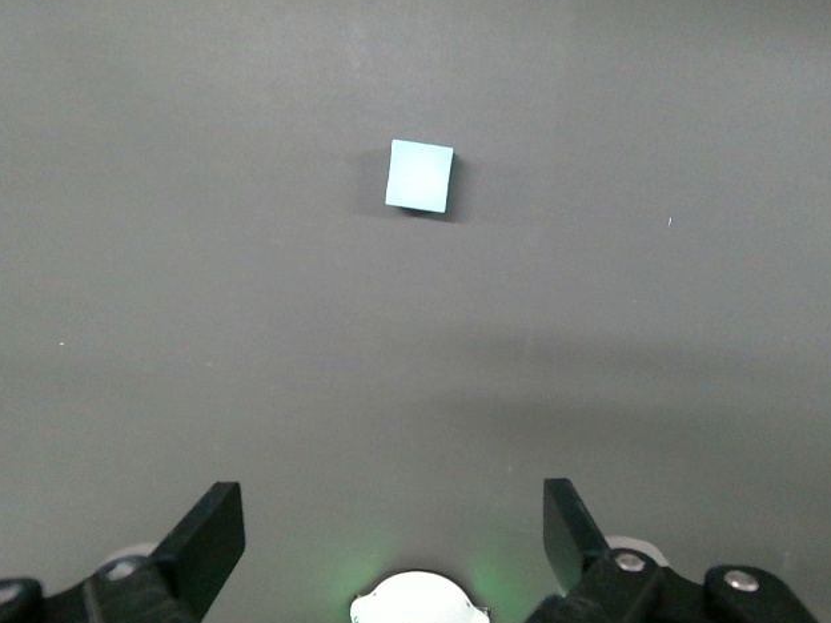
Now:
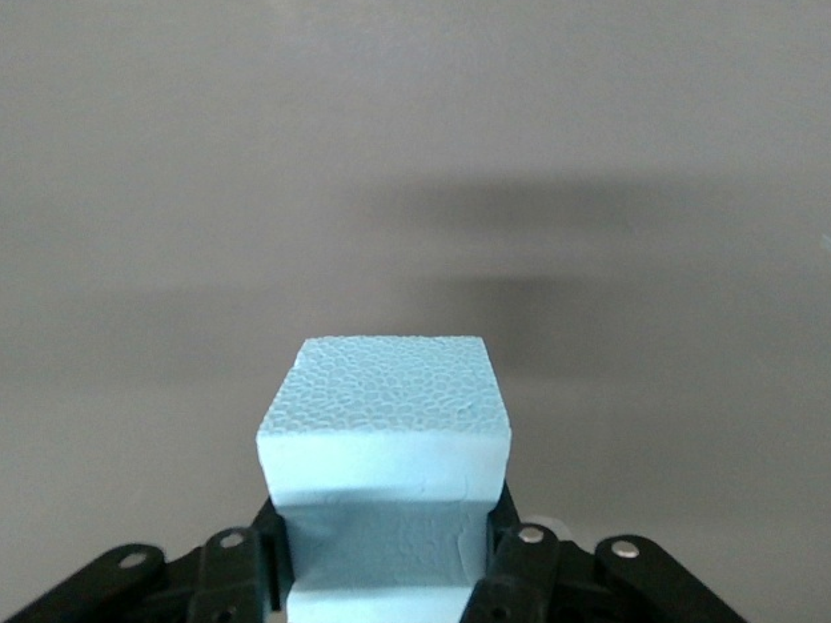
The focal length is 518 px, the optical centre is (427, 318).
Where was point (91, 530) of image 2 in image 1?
[179, 387]
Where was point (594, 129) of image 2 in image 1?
[522, 138]
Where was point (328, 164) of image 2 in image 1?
[371, 146]
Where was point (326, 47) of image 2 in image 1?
[378, 83]
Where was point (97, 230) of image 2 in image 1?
[234, 174]
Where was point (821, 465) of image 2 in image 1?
[681, 382]
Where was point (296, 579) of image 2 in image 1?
moved
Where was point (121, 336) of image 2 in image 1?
[232, 242]
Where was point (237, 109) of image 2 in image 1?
[326, 112]
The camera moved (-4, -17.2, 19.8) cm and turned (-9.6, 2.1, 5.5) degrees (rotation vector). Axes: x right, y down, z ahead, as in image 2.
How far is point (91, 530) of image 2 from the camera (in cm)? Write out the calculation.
Match in image 1: (179, 387)
Lens distortion: small
Corrected for the turn = (179, 387) rotated by (9.6, -2.1, -5.5) degrees = (162, 325)
Disparity in y = 325 - 530 = -205 px
Pixels from centre = 325 - 318 = 7 px
Depth = (focal length × move down - pixels from centre × move ahead) / disparity = (518 × (-17.2) - 7 × 19.8) / (-205) = (-8909.6 - 138.6) / (-205) = -9048.2 / (-205) = 44.1 cm
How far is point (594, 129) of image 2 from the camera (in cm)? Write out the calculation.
Match in image 1: (522, 138)
Lens distortion: small
Corrected for the turn = (522, 138) rotated by (9.6, -2.1, -5.5) degrees = (486, 27)
Disparity in x = 486 - 594 = -108 px
Pixels from centre = 486 - 427 = 59 px
Depth = (focal length × move right - pixels from centre × move ahead) / disparity = (518 × (-4) - 59 × 19.8) / (-108) = (-2072 - 1168.2) / (-108) = -3240.2 / (-108) = 30.0 cm
